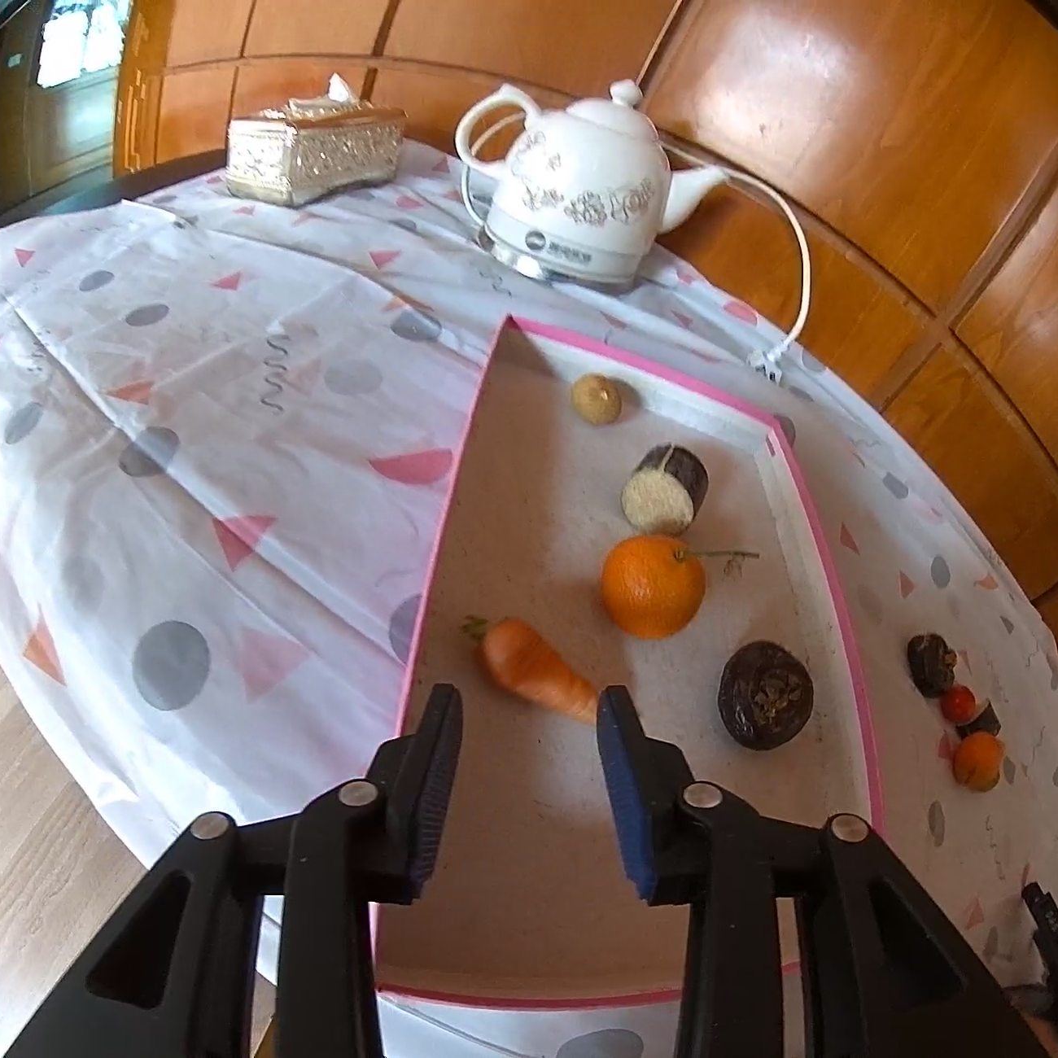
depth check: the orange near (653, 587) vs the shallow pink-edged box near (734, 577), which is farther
the shallow pink-edged box
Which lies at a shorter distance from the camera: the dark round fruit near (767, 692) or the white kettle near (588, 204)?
the dark round fruit
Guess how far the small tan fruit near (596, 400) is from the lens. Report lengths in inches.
9.2 inches
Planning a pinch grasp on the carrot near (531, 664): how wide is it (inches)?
0.8 inches
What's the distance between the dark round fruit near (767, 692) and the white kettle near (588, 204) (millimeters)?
341 millimeters
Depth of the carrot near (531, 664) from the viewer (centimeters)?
14.8 centimeters
